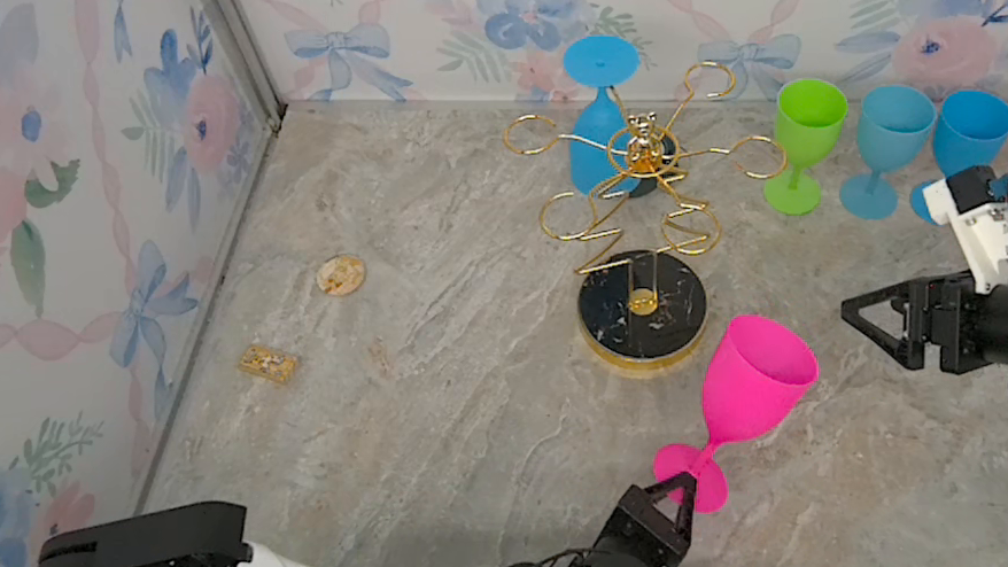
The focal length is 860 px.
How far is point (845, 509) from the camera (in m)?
0.879
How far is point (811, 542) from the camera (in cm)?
85.8
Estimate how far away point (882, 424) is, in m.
0.937
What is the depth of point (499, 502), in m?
0.881
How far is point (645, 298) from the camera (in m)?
1.010
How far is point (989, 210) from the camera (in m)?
0.621
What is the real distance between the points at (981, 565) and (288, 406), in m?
0.742
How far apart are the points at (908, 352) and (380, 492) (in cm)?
56.9
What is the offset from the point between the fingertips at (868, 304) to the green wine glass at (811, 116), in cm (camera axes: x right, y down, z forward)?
1.6, -18.3, 30.3
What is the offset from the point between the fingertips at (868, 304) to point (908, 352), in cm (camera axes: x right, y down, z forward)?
0.4, 2.3, -9.0
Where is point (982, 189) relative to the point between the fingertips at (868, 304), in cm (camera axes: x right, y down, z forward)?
6.3, -9.4, -7.5
